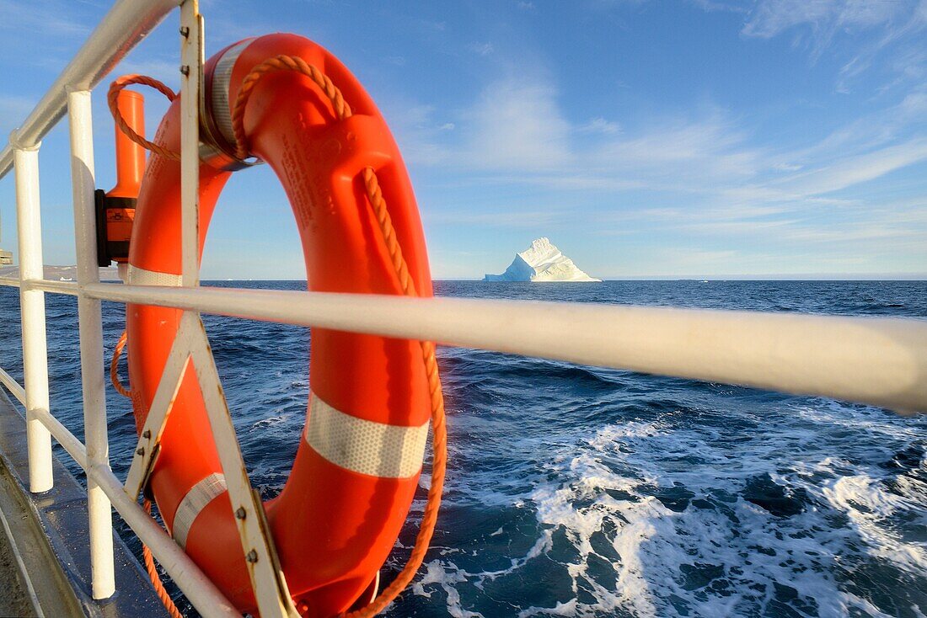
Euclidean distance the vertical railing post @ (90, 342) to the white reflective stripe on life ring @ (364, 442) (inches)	24.6
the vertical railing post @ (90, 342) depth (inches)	41.1
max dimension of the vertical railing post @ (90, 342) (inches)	34.6
